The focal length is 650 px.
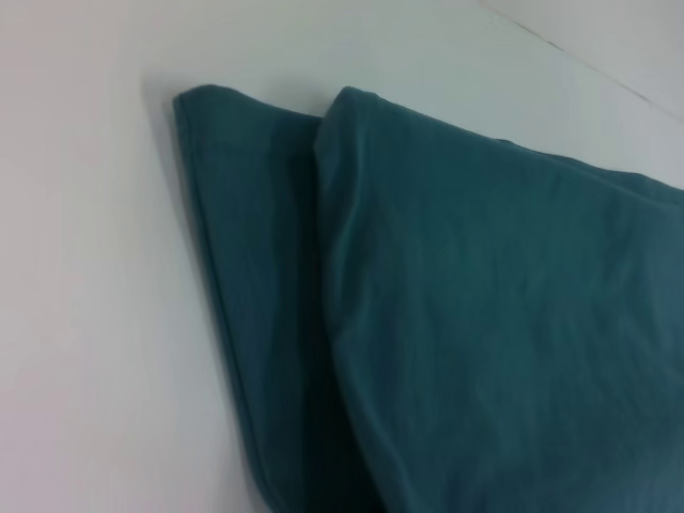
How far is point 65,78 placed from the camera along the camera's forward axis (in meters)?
0.20

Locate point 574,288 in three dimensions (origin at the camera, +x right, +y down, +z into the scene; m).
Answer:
(0.111, 0.012, 0.303)

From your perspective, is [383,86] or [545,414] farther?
[383,86]

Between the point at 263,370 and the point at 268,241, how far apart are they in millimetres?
45

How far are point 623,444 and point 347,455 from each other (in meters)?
0.12

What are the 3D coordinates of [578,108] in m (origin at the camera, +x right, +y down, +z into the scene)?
(0.159, -0.099, 0.427)

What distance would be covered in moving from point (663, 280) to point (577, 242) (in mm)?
71

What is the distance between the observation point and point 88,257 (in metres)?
0.19

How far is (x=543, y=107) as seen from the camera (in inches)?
15.63

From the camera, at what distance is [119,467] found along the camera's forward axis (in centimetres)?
16.9

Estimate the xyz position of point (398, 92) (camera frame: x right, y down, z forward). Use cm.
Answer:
(3.0, -8.0, 31.0)

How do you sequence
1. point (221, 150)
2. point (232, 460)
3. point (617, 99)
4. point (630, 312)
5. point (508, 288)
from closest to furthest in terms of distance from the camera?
point (232, 460) → point (221, 150) → point (508, 288) → point (630, 312) → point (617, 99)

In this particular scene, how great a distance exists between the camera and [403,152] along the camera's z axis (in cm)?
26.3

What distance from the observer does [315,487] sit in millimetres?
196

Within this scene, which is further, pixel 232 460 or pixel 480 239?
pixel 480 239

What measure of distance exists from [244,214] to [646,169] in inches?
13.52

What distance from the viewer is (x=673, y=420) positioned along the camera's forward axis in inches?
11.37

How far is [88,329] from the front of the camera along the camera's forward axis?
0.18 metres

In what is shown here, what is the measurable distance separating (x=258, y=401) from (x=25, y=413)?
0.06m

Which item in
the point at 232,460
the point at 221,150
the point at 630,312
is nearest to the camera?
the point at 232,460

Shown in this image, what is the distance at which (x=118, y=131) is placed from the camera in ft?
0.68

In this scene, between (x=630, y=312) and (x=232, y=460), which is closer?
(x=232, y=460)

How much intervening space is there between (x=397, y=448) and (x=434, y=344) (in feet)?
0.14
